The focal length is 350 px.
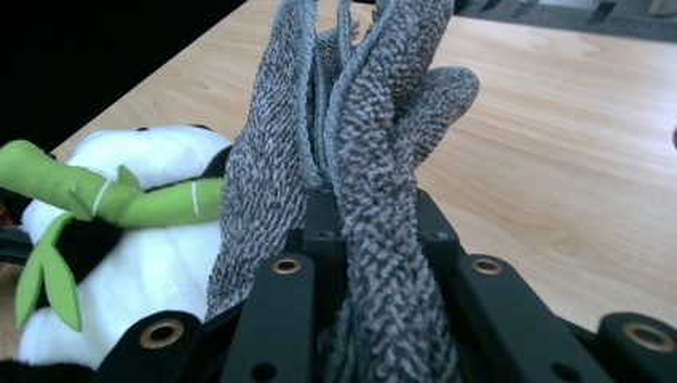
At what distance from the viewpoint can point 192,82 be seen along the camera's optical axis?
1.386 feet

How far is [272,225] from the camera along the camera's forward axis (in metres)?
0.098

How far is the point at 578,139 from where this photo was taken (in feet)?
0.747

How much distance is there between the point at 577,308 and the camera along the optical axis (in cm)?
17.3

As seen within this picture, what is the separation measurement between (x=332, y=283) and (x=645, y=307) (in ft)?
0.584

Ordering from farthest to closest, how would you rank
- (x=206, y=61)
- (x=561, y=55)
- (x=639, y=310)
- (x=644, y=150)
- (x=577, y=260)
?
(x=206, y=61) → (x=561, y=55) → (x=644, y=150) → (x=577, y=260) → (x=639, y=310)

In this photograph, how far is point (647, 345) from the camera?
5.2cm

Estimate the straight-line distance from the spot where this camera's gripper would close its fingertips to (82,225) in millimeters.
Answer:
121

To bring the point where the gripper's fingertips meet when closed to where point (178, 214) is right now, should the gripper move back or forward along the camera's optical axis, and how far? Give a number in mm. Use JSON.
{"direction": "forward", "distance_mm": 41}

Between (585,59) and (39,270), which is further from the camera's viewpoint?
(585,59)

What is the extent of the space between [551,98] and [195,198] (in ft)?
0.829

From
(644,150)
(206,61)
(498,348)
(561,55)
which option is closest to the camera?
(498,348)

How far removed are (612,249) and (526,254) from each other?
0.042 metres

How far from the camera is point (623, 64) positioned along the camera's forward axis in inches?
9.96

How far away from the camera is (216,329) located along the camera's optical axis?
0.063 m

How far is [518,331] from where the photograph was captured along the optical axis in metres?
0.053

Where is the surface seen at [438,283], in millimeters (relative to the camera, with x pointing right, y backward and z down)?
(22, -74, 20)

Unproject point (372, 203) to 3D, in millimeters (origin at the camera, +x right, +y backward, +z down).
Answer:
(8, -78, 3)

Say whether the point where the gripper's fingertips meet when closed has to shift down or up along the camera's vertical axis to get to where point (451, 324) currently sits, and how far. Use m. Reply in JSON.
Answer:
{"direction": "down", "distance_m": 0.020}

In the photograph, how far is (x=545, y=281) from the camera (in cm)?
18.4

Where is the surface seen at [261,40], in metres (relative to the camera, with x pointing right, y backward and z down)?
(-0.096, -0.434, -0.189)

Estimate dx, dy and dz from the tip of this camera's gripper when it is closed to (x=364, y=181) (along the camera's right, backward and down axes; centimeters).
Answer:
(-0.3, 3.1, -0.9)

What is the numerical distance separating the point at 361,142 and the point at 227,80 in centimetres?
36.1

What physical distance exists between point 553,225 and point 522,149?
60 mm

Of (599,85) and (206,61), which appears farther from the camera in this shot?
(206,61)

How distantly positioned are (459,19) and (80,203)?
348mm

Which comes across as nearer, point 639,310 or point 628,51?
point 639,310
